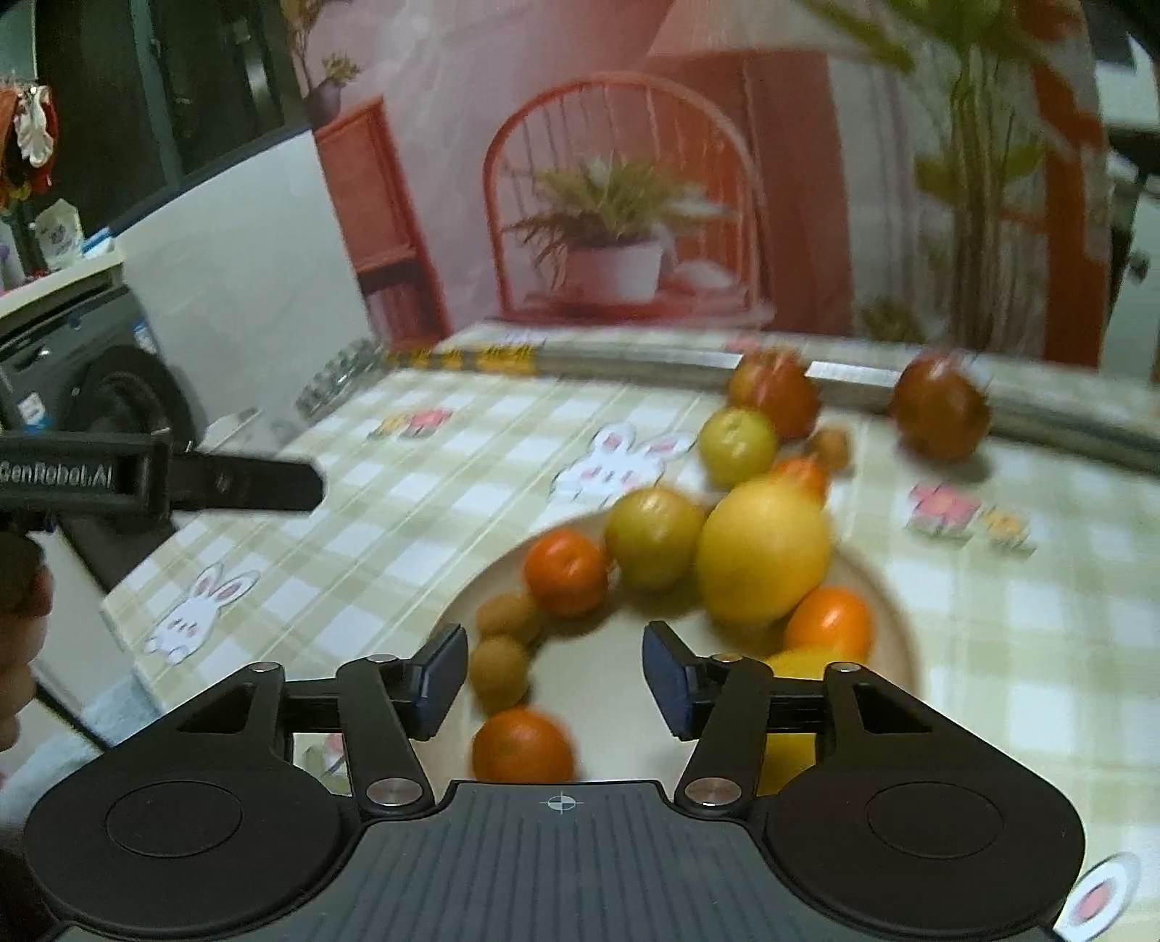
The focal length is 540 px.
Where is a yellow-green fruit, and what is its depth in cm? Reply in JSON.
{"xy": [653, 537], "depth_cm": 24.0}
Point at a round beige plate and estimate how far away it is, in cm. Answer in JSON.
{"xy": [896, 638], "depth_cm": 18.3}
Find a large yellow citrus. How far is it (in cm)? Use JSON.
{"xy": [762, 551], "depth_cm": 20.0}
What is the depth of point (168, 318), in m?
1.237
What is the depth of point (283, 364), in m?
1.376
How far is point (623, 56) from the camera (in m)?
0.538
